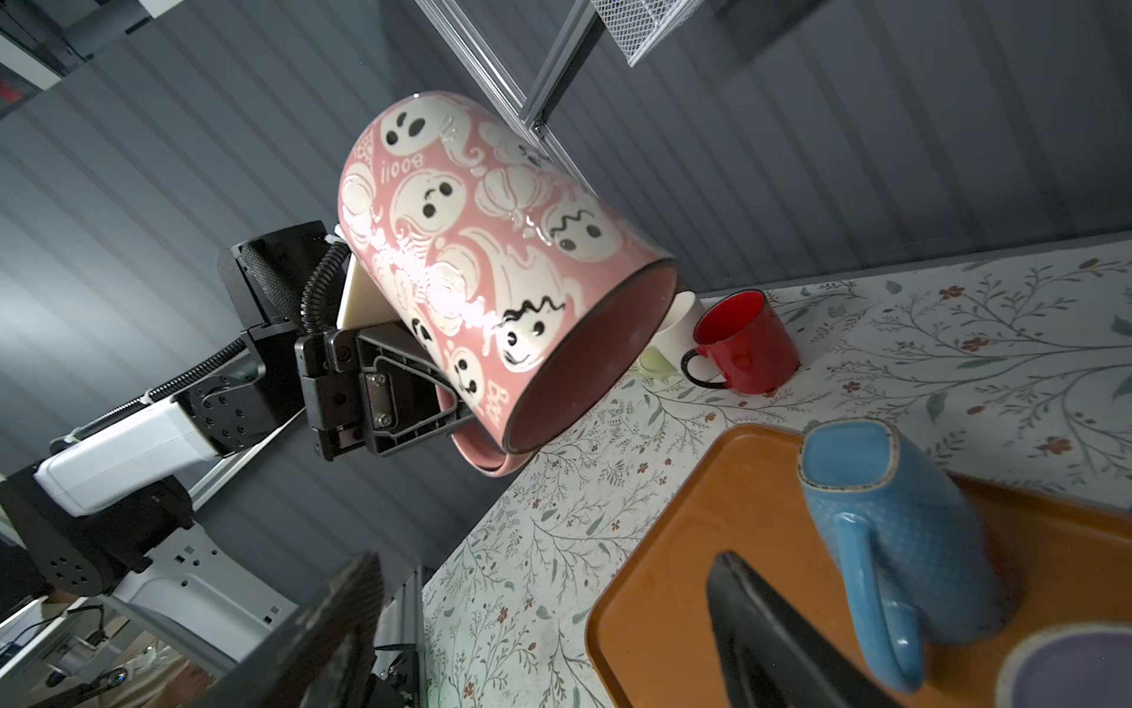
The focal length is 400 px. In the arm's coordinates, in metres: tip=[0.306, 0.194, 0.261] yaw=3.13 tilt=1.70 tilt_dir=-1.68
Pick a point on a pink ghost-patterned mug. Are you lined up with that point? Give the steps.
Pink ghost-patterned mug: at (478, 263)
Going straight down, the gripper lands: below the image
Offset right in the image ≈ 0.023 m
Offset up in the image ≈ 0.047 m
Image right, in the arm's axes = (cos(yaw), sin(yaw)) = (cos(3.13), sin(3.13)) = (-1.000, 0.012)
Image up, in the arm's axes = (-sin(yaw), cos(yaw)) = (-0.012, -1.000)
Move = offset right * image right + offset up * image up = 0.023 * (-1.000, 0.012) + 0.047 * (-0.012, -1.000) = (-0.024, -0.047) m
New position = tip + move = (0.306, 0.194) + (-0.024, -0.047) = (0.282, 0.147) m
Distance to move = sqrt((-0.024)^2 + (-0.047)^2) = 0.053 m
Lined up (within 0.02 m)? 0.053 >= 0.02, so no
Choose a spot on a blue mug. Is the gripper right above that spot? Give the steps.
Blue mug: at (888, 538)
Going straight down, the gripper lands: below the image
Offset right in the image ≈ 0.094 m
Offset up in the image ≈ 0.092 m
Image right, in the arm's axes = (cos(yaw), sin(yaw)) = (cos(3.13), sin(3.13)) = (-1.000, 0.012)
Image up, in the arm's axes = (-sin(yaw), cos(yaw)) = (-0.012, -1.000)
Move = offset right * image right + offset up * image up = 0.094 * (-1.000, 0.012) + 0.092 * (-0.012, -1.000) = (-0.095, -0.091) m
New position = tip + move = (0.306, 0.194) + (-0.095, -0.091) = (0.211, 0.103) m
Distance to move = sqrt((-0.095)^2 + (-0.091)^2) = 0.132 m
Lined up (within 0.02 m)? 0.132 >= 0.02, so no
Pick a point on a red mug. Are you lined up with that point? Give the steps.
Red mug: at (741, 343)
Going straight down, the gripper lands: below the image
Offset right in the image ≈ 0.139 m
Offset up in the image ≈ 0.336 m
Image right, in the arm's axes = (cos(yaw), sin(yaw)) = (cos(3.13), sin(3.13)) = (-1.000, 0.012)
Image up, in the arm's axes = (-sin(yaw), cos(yaw)) = (-0.012, -1.000)
Move = offset right * image right + offset up * image up = 0.139 * (-1.000, 0.012) + 0.336 * (-0.012, -1.000) = (-0.143, -0.334) m
New position = tip + move = (0.306, 0.194) + (-0.143, -0.334) = (0.163, -0.140) m
Distance to move = sqrt((-0.143)^2 + (-0.334)^2) = 0.363 m
Lined up (within 0.02 m)? 0.363 >= 0.02, so no
